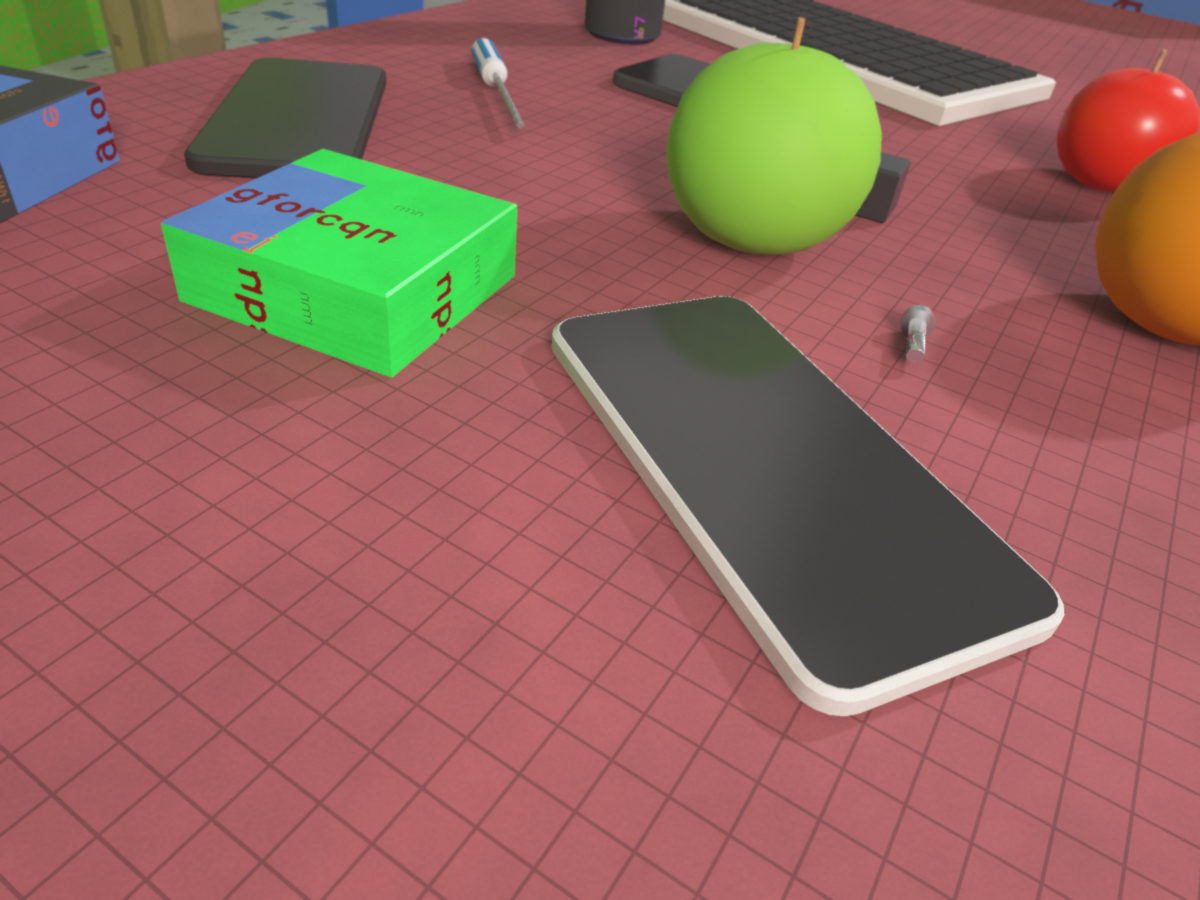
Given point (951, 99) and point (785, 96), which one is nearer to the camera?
point (785, 96)

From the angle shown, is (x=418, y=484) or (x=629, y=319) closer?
(x=418, y=484)

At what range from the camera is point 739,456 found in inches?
9.06

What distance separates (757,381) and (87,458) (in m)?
0.18

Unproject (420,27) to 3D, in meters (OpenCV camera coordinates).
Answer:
(-0.117, -0.275, 0.557)

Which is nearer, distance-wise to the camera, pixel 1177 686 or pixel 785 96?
pixel 1177 686

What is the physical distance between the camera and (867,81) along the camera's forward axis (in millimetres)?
522

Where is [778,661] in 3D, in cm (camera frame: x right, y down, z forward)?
(3.8, 4.5, 18.3)

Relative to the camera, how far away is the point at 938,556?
20.8 cm

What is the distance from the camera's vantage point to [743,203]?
30.6 cm

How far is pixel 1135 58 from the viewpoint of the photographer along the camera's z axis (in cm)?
69.5

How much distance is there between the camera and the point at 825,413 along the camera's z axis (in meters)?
0.25

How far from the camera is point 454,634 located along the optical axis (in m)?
0.19

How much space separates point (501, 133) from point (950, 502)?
297 millimetres

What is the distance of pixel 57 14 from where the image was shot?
2.95m

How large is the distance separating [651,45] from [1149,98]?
30.4 centimetres

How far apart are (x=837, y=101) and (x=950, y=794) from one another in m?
0.23
